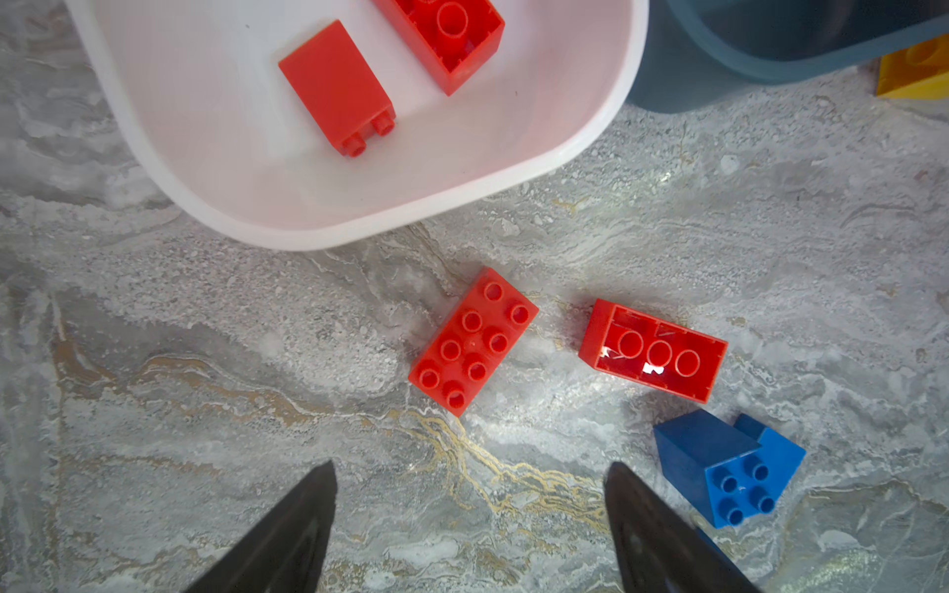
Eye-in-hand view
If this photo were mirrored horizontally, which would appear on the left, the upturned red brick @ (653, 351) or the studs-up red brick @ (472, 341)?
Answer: The upturned red brick
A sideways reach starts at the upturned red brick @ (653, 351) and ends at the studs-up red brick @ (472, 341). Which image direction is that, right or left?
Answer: Left
